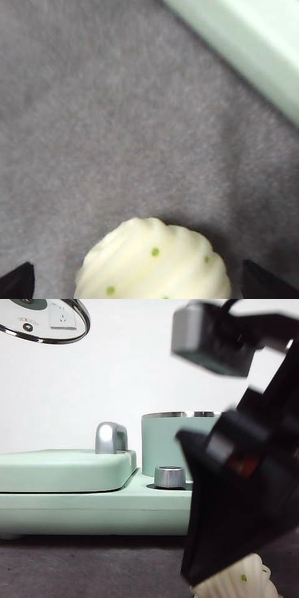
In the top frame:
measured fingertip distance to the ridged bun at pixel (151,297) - 1 centimetre.
